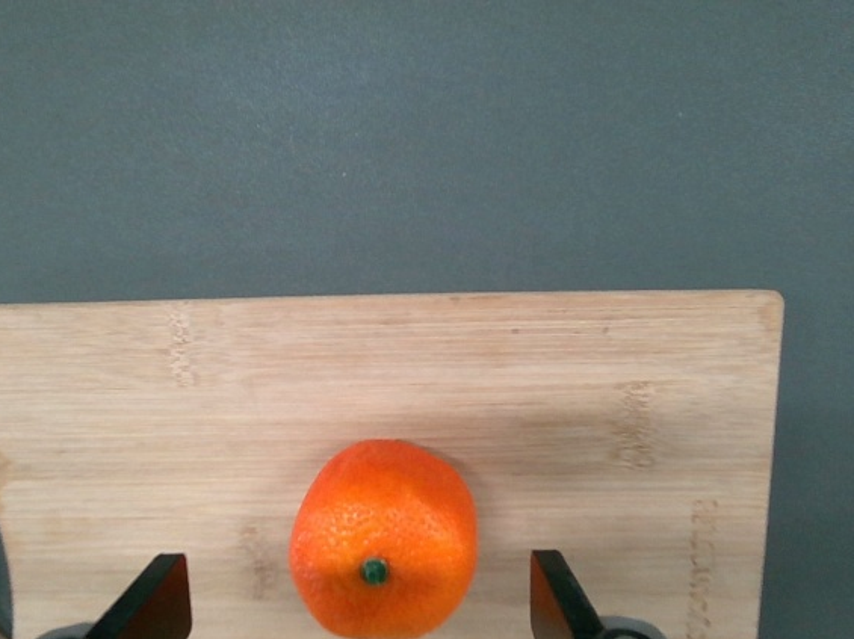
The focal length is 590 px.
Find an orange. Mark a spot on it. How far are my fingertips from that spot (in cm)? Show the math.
Where the fingertips would meet: pixel (362, 590), depth: about 16.4 cm
Orange: pixel (383, 535), depth: about 19.0 cm
Forward = object depth - fingertip depth = 19.0 - 16.4 = 2.6 cm
Right of the fingertips: about 0.5 cm
Down from the fingertips: about -0.8 cm
Total distance = sqrt(forward^2 + right^2 + down^2) = sqrt(2.6^2 + 0.5^2 + (-0.8)^2) = 2.8 cm
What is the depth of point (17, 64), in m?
0.238
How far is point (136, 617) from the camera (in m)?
0.120
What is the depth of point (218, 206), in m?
0.244
